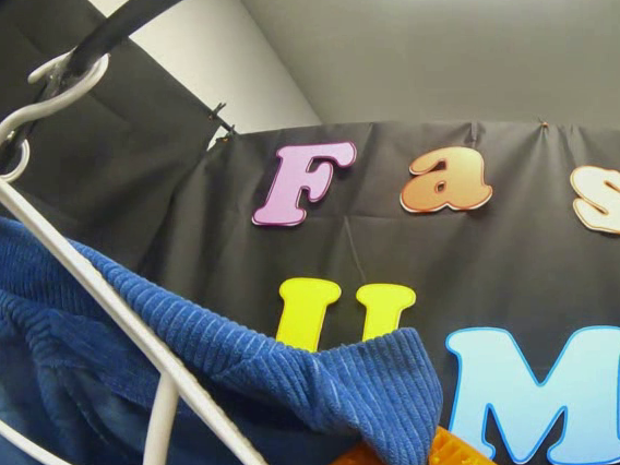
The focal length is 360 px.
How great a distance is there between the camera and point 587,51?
4.568 feet

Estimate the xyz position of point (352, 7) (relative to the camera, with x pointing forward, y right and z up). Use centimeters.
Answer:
(178.0, 12.3, 161.9)

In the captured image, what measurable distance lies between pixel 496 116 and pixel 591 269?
7.179 feet

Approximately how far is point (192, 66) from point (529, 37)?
6.544 feet

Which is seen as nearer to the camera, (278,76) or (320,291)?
(320,291)

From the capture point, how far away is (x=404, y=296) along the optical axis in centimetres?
66.7

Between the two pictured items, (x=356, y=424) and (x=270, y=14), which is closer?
(x=356, y=424)

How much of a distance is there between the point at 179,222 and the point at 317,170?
1.514ft

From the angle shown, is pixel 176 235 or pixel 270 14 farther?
pixel 270 14

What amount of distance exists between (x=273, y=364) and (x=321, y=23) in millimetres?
2464

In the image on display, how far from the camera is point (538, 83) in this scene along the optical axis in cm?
180.0

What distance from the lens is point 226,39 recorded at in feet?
6.244

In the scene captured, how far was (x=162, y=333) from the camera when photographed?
0.132m

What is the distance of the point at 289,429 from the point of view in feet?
0.416

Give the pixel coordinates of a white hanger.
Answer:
(92, 279)

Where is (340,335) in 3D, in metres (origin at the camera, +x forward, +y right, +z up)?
(0.690, 0.055, -0.239)

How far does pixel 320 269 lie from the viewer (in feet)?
2.651

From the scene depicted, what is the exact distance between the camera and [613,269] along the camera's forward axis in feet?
1.571
